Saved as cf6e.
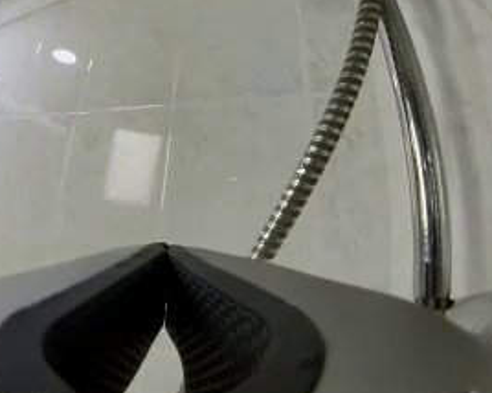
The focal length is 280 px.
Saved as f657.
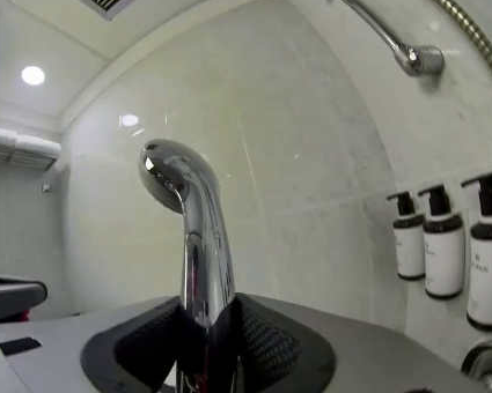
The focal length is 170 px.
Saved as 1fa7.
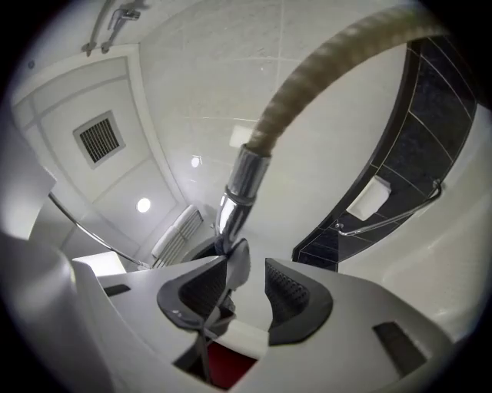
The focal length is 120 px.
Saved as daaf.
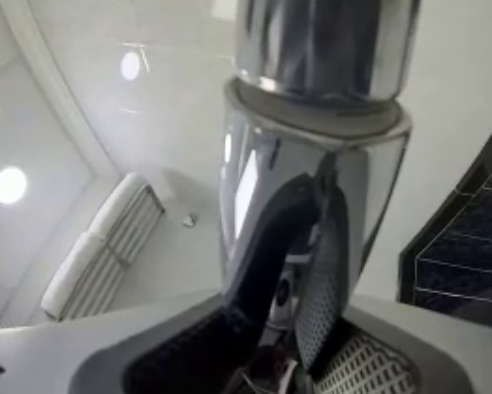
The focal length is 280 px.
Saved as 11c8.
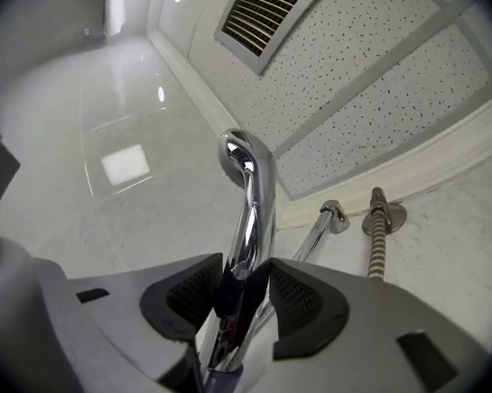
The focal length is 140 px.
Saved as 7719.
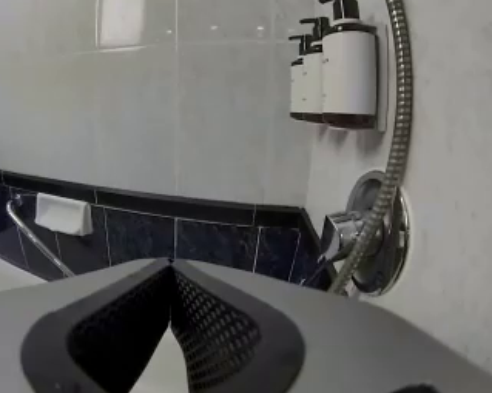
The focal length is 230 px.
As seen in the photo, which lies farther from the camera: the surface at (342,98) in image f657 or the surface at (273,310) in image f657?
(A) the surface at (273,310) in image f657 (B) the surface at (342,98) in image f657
B
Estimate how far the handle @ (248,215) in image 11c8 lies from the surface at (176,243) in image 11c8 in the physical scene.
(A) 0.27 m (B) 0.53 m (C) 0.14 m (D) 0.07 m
A
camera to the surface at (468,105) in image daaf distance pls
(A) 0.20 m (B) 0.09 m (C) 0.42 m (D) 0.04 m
C
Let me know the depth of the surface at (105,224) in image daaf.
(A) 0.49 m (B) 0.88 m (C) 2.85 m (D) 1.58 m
B
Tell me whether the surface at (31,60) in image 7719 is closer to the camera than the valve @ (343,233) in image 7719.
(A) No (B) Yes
A
